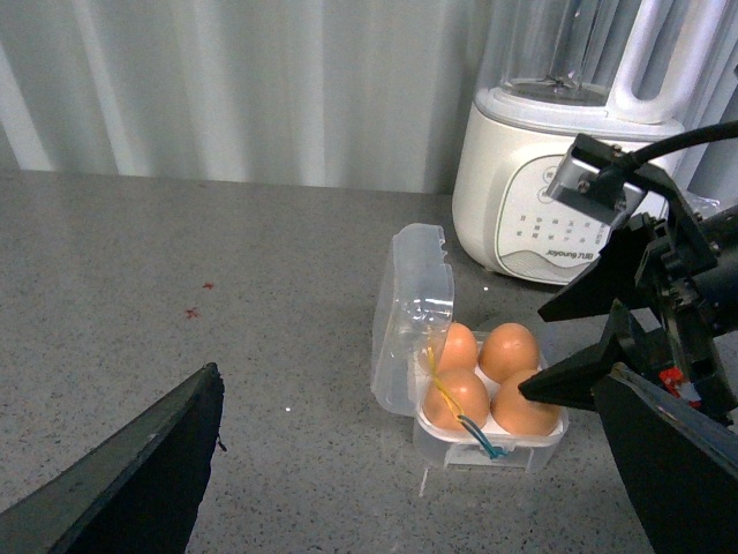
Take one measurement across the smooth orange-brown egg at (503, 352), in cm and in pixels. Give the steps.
Physical size ≈ 4.2 cm
Edge pixels: (479, 362), (535, 340)
Apparent size = √((535 − 479)² + (362 − 340)²) = 60 px
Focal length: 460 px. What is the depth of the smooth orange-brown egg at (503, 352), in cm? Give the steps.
Depth = focal length × physical size / apparent size = 460 × 4.2 / 60 = 32.2 cm
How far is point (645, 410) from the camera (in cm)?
8.4
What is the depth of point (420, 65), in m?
0.62
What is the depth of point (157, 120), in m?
0.66
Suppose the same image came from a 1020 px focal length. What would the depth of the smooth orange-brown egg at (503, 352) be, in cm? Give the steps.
Depth = focal length × physical size / apparent size = 1020 × 4.2 / 60 = 71.4 cm
